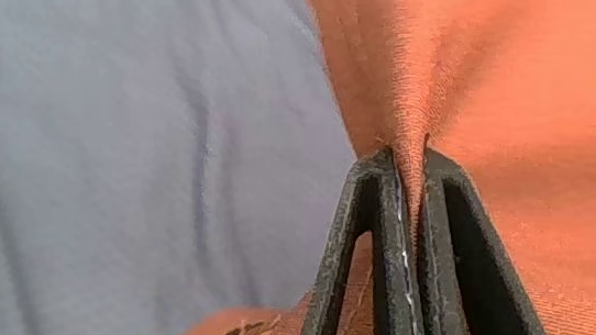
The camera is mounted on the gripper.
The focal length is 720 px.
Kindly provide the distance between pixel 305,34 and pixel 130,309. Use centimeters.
24.4 centimeters

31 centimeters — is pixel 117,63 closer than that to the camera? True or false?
False

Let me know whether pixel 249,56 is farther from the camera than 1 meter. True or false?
False

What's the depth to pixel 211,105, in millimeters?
480 millimeters

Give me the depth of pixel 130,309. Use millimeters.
411 millimeters

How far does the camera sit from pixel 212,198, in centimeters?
45.5 centimeters

